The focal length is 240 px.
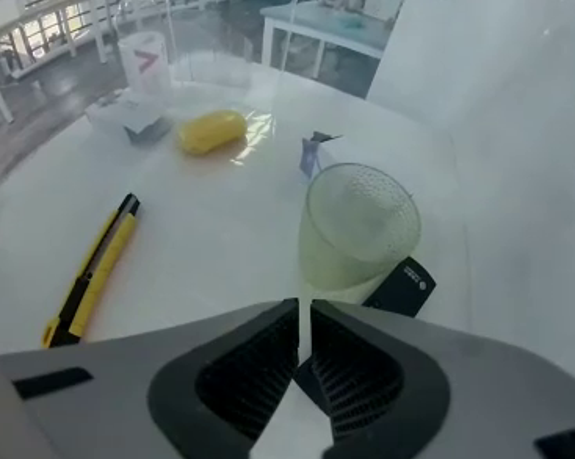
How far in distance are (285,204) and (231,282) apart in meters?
0.10

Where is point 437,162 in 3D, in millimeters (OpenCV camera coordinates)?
(250, -107, 340)

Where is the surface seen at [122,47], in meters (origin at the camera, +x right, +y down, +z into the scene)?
(-0.237, -0.242, 0.239)

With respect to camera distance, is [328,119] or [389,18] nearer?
[328,119]

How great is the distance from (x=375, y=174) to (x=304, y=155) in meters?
0.11

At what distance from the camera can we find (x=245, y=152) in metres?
0.30

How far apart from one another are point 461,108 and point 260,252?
0.45m

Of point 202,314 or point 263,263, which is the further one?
point 263,263

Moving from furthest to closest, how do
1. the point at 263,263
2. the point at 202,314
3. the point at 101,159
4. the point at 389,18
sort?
the point at 389,18, the point at 101,159, the point at 263,263, the point at 202,314

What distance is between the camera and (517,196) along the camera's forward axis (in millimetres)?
186

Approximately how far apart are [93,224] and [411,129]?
50.1cm

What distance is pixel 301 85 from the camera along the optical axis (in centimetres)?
41.4

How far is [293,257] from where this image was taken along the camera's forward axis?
231 millimetres

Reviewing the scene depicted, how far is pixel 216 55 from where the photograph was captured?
33.8 centimetres

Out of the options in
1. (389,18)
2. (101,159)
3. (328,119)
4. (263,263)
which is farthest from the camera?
(389,18)

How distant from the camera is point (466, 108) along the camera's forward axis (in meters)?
0.34

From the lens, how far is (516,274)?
169 mm

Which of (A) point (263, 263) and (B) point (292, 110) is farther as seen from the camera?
(B) point (292, 110)

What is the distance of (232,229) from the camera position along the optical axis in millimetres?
239

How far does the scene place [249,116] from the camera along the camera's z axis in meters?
0.34

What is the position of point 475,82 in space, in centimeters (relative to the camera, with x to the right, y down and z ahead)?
(32.4, -24.5, 28.9)

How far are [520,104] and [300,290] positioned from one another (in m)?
0.35

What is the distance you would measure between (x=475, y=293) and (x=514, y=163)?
15.7 centimetres
